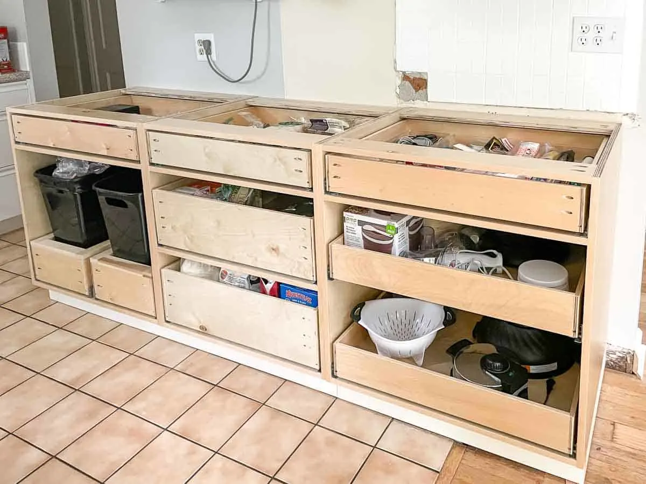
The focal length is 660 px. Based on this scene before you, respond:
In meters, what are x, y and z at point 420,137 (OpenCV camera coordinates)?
(0.30, -0.33, 2.04)

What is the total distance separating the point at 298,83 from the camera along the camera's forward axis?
250 cm

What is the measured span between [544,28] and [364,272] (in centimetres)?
90

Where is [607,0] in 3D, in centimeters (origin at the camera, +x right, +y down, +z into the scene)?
(79, -67, 183)

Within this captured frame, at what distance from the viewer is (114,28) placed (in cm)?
376

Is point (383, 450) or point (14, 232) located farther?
point (14, 232)

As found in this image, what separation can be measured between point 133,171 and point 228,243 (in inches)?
30.8

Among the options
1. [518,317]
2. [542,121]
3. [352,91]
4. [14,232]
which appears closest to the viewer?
[518,317]

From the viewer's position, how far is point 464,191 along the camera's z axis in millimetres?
1618

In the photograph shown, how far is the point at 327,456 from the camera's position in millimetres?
1817

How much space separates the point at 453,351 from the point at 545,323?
0.43m

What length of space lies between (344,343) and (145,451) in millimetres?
655

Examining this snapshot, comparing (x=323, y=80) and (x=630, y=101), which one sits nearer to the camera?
(x=630, y=101)

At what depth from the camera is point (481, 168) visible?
1.58m

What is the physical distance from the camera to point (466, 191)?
161cm

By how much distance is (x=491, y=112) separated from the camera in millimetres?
2105

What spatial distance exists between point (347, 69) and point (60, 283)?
1434 millimetres

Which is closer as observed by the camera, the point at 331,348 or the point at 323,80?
the point at 331,348

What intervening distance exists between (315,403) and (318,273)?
42cm

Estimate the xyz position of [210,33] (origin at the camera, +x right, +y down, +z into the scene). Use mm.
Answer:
(-458, -851, 2678)

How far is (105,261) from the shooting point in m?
2.53

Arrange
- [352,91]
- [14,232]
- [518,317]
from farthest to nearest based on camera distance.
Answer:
[14,232], [352,91], [518,317]

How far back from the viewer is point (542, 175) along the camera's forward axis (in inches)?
59.2
